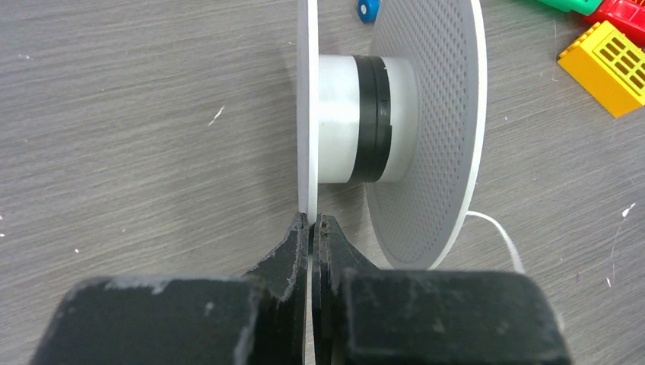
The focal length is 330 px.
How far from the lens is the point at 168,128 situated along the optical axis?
0.298 metres

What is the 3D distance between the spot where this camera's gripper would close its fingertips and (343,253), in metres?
0.053

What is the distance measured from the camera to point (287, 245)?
0.345ft

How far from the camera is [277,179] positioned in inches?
11.85

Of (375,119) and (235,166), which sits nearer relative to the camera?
(375,119)

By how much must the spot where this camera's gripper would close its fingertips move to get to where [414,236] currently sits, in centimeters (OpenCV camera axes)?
(5.7, 1.3, 4.3)

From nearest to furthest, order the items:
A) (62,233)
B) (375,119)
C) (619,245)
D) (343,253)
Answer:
1. (343,253)
2. (375,119)
3. (62,233)
4. (619,245)

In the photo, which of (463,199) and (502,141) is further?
(502,141)

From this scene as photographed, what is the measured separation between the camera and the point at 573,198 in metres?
0.348

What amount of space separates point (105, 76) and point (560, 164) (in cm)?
47.3

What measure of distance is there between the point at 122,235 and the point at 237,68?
18.6 cm

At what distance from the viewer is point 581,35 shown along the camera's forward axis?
1.277 feet

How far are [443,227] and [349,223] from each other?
0.141m

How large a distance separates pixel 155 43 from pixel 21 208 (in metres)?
0.185

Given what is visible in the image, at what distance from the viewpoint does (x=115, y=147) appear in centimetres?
28.5

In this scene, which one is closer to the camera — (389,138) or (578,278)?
(389,138)

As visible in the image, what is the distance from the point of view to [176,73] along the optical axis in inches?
12.38

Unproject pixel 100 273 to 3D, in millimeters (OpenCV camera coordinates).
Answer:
(-175, 71, 256)

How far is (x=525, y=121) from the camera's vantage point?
14.43 inches

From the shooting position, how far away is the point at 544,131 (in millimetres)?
368

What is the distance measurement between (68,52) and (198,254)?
22.7 centimetres

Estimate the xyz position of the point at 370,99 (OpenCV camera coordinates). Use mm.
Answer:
(28, -49, 190)

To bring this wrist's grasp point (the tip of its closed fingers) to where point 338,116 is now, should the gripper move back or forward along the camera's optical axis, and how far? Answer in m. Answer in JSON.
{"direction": "forward", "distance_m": 0.038}

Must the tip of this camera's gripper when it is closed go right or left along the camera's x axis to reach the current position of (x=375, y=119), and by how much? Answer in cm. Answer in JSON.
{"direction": "right", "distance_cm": 3.4}

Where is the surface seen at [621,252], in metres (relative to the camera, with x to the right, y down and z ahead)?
(0.311, 0.072, 0.339)

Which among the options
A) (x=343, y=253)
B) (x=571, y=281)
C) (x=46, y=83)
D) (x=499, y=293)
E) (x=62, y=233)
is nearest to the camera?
(x=499, y=293)

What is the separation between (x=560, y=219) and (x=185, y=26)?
1.424ft
